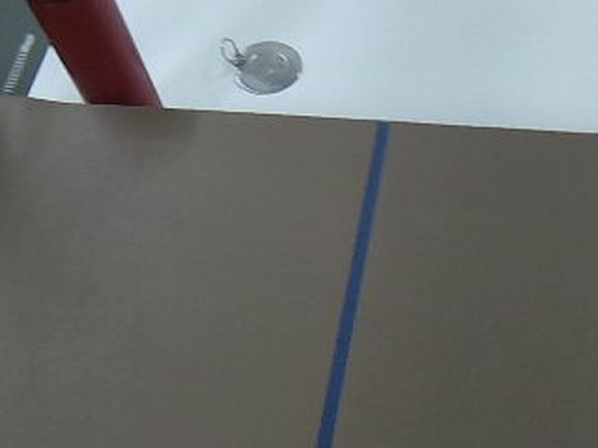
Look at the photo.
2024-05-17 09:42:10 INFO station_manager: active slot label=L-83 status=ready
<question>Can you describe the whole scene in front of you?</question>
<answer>A plain brown surface fills most of the view, with a narrow blue line running along it from top to bottom. Beyond its edge is a white area with a small clear disc that has a hook. A red, rod-shaped object comes in at the upper left, near a grey patch in the corner.</answer>
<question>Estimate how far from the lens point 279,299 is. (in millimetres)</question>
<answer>about 614 millimeters</answer>
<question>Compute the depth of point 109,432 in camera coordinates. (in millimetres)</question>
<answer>about 580 millimeters</answer>
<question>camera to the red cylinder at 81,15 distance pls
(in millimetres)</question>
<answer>about 686 millimeters</answer>
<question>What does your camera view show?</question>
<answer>It shows a flat brown surface with a blue stripe across it, next to a white area holding a clear round object with a hook and part of a red bar-like object.</answer>
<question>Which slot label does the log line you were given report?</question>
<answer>L-83</answer>
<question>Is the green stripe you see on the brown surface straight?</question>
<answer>It's straight, but blue, not green.</answer>
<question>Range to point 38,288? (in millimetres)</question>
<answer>about 653 millimeters</answer>
